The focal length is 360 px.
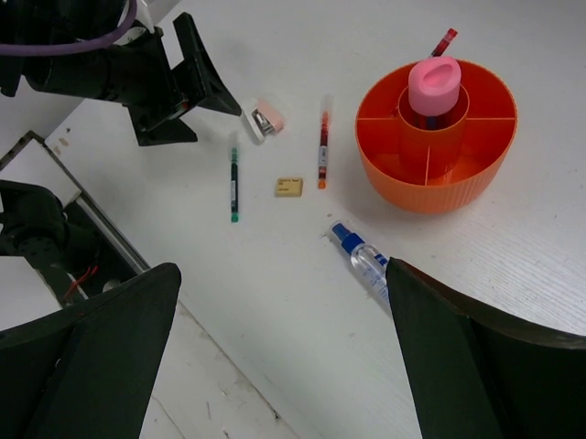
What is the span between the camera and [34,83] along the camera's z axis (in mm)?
285

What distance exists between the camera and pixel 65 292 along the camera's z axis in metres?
0.52

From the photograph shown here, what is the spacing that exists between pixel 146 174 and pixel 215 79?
21.8 cm

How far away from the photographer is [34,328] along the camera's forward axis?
0.08m

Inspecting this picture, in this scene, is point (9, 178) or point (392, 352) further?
point (9, 178)

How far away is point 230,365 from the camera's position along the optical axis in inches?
16.38

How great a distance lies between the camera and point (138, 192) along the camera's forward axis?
54.8cm

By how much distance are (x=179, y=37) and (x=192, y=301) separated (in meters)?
0.31

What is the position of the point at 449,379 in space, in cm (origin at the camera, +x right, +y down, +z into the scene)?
(3.9, 3.9, 9.0)

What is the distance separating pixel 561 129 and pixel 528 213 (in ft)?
0.36

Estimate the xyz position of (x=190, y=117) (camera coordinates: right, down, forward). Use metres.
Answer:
(-0.165, -0.166, 0.572)

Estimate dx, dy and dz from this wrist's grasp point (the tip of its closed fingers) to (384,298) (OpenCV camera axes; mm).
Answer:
(102, 64, 241)

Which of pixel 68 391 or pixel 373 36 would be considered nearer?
pixel 68 391

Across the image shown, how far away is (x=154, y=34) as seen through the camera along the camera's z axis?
0.37 meters

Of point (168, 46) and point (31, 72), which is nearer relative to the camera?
point (31, 72)

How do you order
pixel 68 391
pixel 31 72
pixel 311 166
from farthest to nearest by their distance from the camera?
pixel 311 166 > pixel 31 72 > pixel 68 391

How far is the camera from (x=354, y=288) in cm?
40.7

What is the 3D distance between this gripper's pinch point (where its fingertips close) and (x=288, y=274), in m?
0.29

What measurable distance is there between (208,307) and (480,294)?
0.31 metres

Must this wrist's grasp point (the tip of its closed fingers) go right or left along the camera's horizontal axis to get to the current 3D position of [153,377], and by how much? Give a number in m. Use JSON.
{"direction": "left", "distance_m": 0.043}

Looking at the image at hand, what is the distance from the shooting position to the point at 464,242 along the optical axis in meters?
0.39

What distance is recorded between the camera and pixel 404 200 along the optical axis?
37.4 cm

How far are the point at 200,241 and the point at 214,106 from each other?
7.17 inches

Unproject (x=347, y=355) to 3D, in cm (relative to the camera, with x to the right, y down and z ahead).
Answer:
(5.6, 14.2, 38.5)

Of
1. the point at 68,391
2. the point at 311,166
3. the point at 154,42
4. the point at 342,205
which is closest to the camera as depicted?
the point at 68,391

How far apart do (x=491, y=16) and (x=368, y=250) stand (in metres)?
0.37

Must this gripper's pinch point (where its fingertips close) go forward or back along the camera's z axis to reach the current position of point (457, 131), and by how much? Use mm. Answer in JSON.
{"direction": "forward", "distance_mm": 176}
